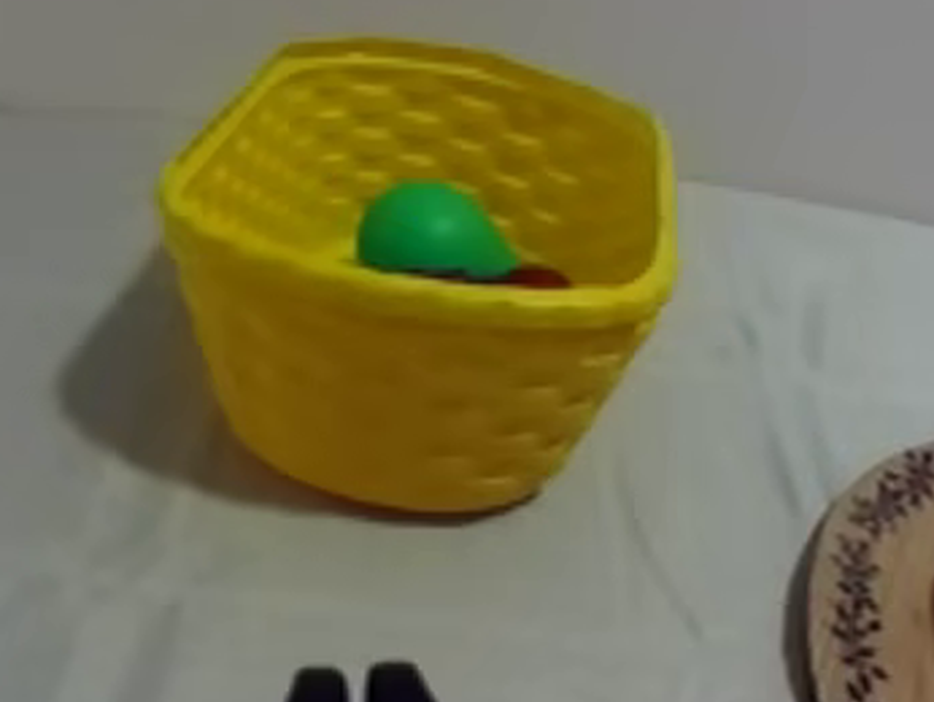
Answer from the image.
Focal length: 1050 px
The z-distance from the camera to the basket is 32.9 cm.
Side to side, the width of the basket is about 17.3 cm.
